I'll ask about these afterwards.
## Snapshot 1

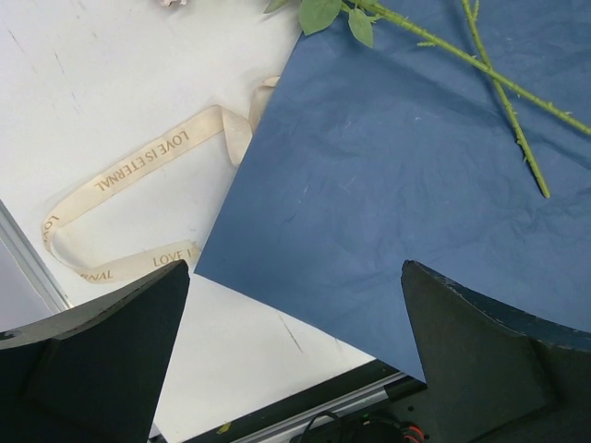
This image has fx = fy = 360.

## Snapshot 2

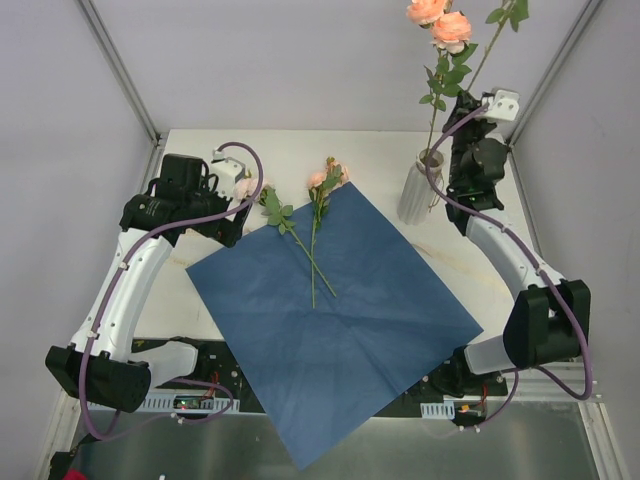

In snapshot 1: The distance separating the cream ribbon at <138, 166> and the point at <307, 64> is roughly 7.6 inches.
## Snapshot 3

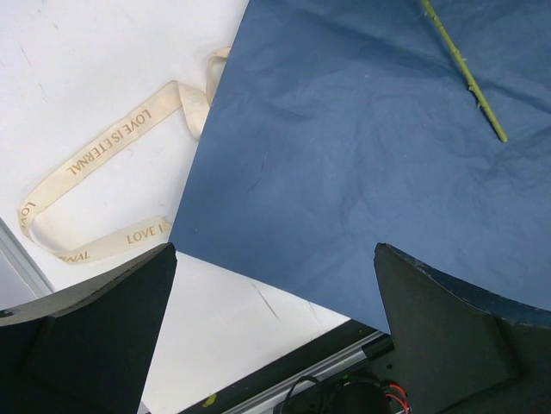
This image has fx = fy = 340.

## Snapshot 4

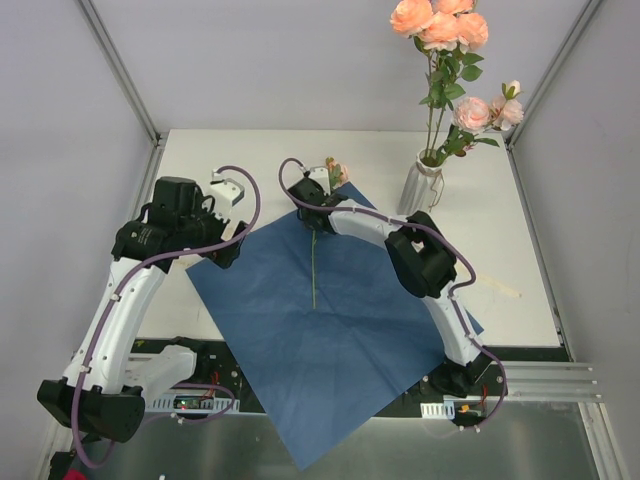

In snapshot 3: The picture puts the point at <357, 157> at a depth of 13.0 inches.
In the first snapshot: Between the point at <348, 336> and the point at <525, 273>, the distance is 7.4 inches.
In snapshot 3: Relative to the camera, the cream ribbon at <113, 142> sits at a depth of 13.8 inches.
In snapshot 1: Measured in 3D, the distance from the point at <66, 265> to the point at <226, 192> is 7.8 inches.
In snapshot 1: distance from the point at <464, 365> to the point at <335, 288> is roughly 11.0 inches
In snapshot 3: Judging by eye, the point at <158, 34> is 12.8 inches from the camera.
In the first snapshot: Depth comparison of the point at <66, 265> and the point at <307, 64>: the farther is the point at <66, 265>.
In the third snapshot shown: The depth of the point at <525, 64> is 11.8 inches.
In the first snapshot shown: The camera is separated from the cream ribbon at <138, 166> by 14.2 inches.
